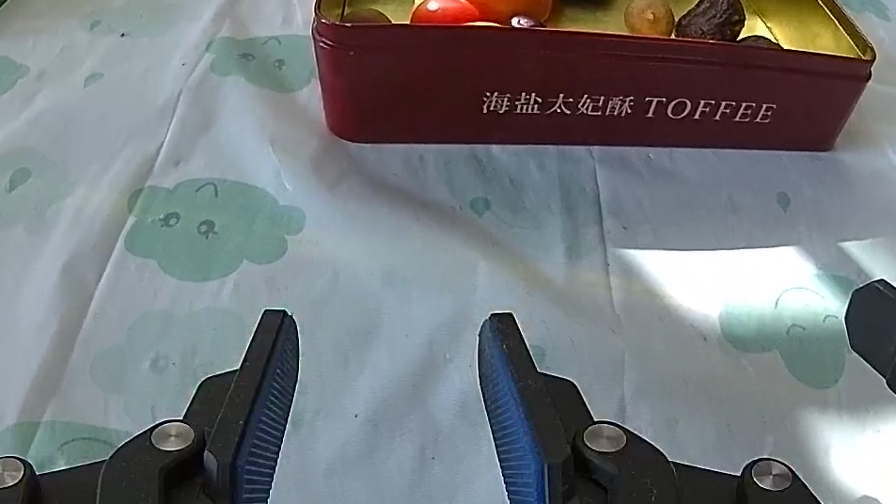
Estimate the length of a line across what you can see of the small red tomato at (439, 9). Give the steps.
True span ≈ 2.6 cm
Endpoints: (414, 9), (477, 9)
Apparent span = 477 − 414 = 63 px
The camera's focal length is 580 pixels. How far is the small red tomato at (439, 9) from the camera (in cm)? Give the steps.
Depth = focal length × true span ÷ apparent span = 580 × 2.6 ÷ 63 = 23.9 cm
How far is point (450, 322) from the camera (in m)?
0.167
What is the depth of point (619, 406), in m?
0.146
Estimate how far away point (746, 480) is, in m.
0.062
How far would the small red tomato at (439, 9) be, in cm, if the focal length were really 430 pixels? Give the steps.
Depth = focal length × true span ÷ apparent span = 430 × 2.6 ÷ 63 = 17.7 cm
